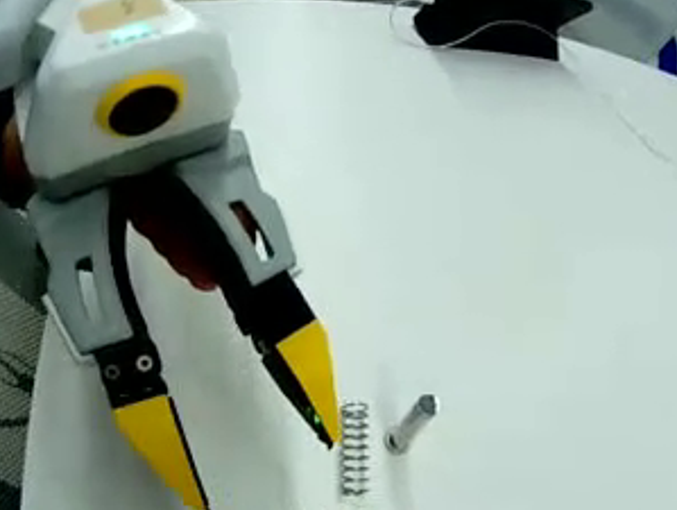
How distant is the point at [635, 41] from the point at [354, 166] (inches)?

43.2 inches

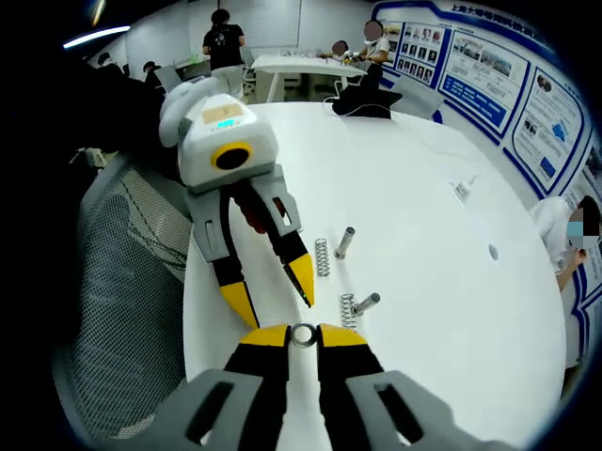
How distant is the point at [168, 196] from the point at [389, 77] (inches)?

147.5 inches

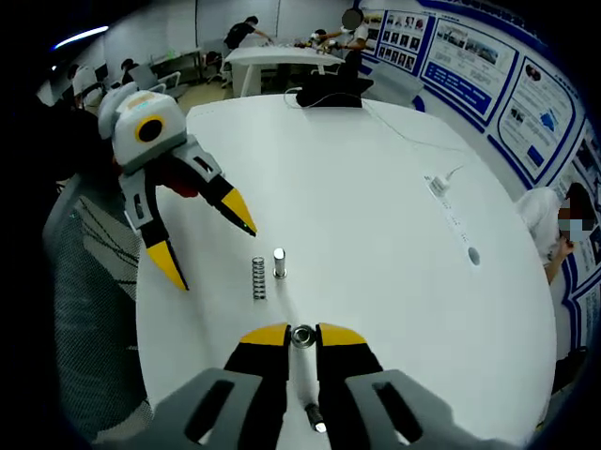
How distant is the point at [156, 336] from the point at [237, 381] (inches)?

8.9 inches

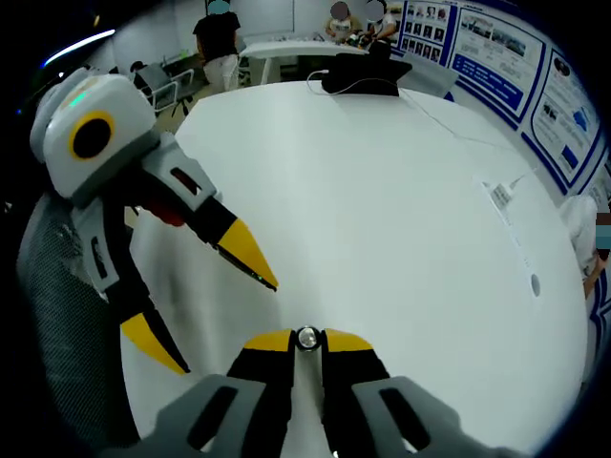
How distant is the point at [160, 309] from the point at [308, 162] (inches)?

9.9 inches

